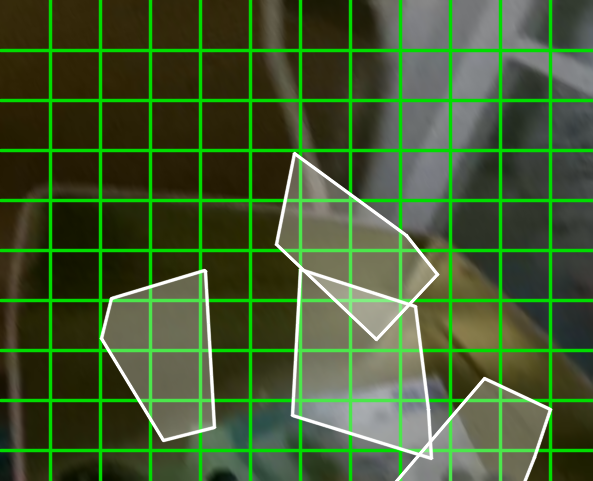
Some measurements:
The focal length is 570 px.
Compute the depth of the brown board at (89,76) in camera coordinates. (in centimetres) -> 30.9
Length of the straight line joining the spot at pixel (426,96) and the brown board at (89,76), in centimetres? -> 27.6
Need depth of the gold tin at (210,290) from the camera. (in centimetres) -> 37.0
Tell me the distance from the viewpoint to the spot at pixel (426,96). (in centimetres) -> 46.5
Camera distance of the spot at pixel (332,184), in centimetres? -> 42.0
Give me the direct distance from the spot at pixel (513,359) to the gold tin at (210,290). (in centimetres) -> 20.3
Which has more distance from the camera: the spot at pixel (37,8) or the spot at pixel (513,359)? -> spot at pixel (513,359)
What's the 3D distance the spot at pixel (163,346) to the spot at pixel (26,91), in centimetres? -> 17.0
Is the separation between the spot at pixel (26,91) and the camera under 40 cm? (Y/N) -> Y
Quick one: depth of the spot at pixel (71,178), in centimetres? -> 32.9
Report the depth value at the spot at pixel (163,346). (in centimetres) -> 32.2
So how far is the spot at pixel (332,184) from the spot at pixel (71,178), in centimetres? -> 18.6
